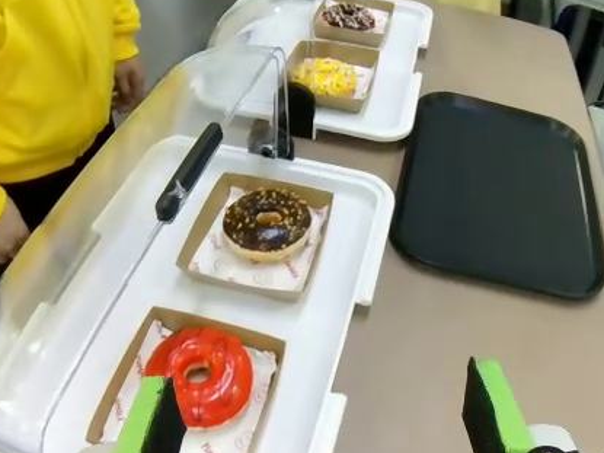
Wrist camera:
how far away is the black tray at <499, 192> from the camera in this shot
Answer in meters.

Approximately 0.637 m

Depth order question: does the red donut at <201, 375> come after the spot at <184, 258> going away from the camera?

Nope

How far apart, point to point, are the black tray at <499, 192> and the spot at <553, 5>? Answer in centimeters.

Approximately 165.1 cm

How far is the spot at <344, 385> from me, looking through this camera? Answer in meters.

Approximately 0.459 m

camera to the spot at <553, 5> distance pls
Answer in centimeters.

Approximately 182.8 cm

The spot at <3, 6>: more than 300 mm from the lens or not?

Yep

